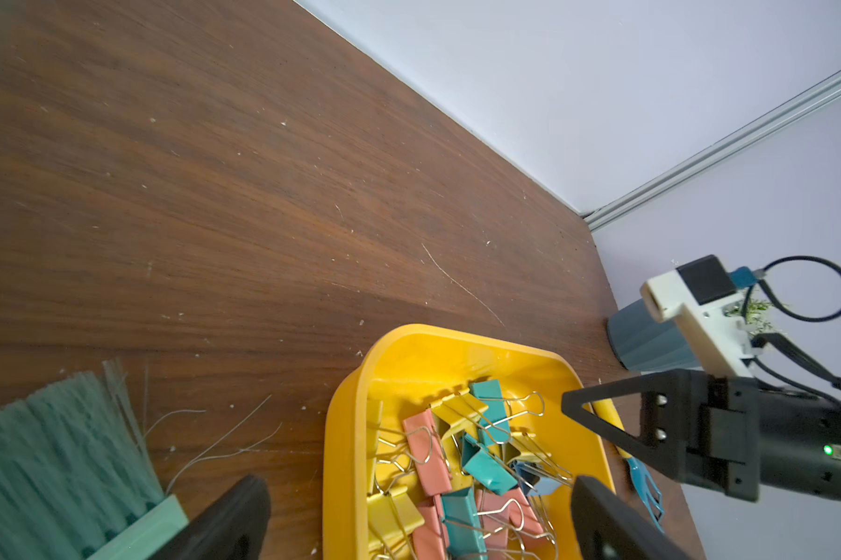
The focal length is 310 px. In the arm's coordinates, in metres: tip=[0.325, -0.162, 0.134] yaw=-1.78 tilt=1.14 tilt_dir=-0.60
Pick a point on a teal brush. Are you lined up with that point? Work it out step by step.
Teal brush: at (64, 491)
Spot straight below the gripper: (280, 490)
Gap right in the image: about -0.085 m
Gap up in the image: about -0.002 m
Image right, in the arm's axes = (cos(yaw), sin(yaw)) = (cos(-1.78), sin(-1.78)) = (-0.208, -0.978)
Image up, in the arm's axes = (-sin(yaw), cos(yaw)) = (0.978, -0.208)
Move = gap right * image right + gap up * image up = -0.085 * (-0.208, -0.978) + (-0.002) * (0.978, -0.208) = (0.016, 0.084) m
Target = tip + move = (0.325, -0.162) + (0.016, 0.084) = (0.341, -0.078) m
Distance to move = sqrt(0.016^2 + 0.084^2) = 0.086 m
Lined up (within 0.02 m)? 0.086 >= 0.02, so no
